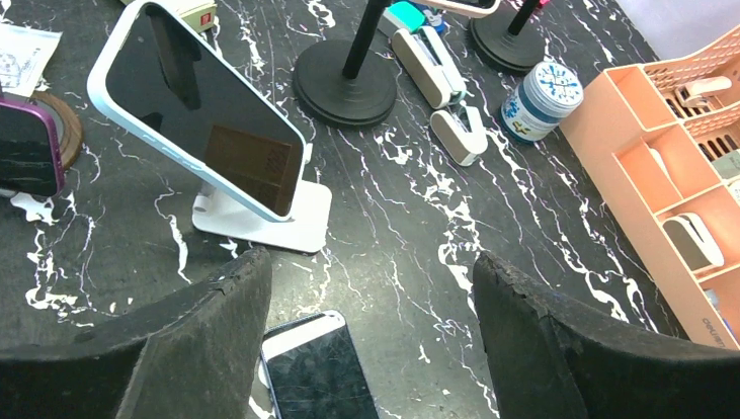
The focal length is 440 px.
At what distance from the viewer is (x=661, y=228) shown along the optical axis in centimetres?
46.4

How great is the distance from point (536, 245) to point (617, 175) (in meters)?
0.138

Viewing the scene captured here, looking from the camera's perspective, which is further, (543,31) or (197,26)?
(543,31)

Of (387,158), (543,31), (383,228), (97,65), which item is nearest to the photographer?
(97,65)

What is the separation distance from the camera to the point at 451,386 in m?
0.369

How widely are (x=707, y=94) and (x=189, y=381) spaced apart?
30.69 inches

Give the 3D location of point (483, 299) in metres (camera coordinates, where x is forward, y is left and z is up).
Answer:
(0.134, -0.035, -0.027)

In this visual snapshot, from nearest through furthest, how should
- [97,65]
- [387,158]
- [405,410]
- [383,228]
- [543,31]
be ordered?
[97,65] → [405,410] → [383,228] → [387,158] → [543,31]

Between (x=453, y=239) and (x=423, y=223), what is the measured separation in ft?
0.110

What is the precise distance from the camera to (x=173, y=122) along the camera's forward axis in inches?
9.43

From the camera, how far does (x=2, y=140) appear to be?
0.939ft

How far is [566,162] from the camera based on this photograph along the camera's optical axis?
0.524 m

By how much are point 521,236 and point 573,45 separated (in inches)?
13.93

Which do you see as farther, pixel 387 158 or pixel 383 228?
pixel 387 158

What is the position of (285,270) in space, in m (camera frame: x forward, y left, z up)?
(0.369, 0.070, -0.051)

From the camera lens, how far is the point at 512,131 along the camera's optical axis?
51.1cm

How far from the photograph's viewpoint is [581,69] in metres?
0.614

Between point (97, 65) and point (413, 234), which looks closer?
point (97, 65)

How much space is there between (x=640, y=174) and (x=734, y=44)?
0.260 m

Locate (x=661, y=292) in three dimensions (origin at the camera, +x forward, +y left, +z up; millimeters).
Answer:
(480, -326, -93)

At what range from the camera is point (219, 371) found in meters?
0.101

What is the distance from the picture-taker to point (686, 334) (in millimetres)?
465

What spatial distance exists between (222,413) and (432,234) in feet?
1.108
